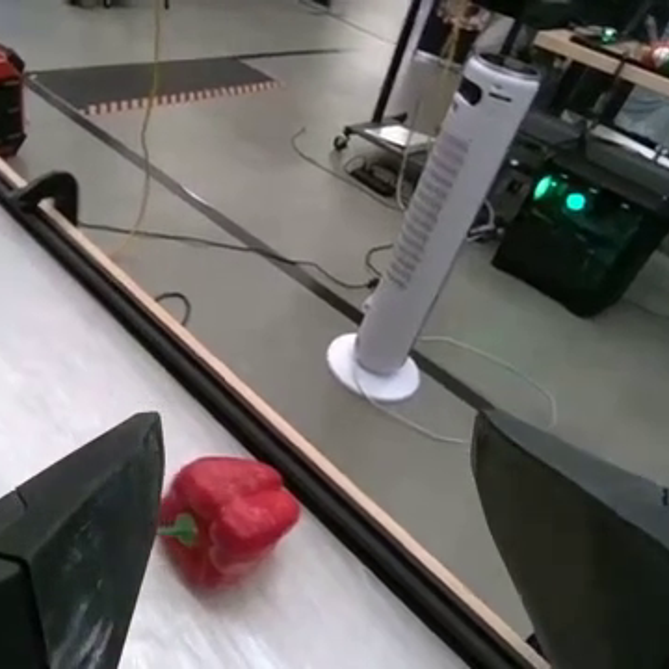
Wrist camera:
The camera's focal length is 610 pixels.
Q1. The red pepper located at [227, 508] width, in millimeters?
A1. 82mm.

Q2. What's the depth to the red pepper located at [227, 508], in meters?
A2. 0.347m.

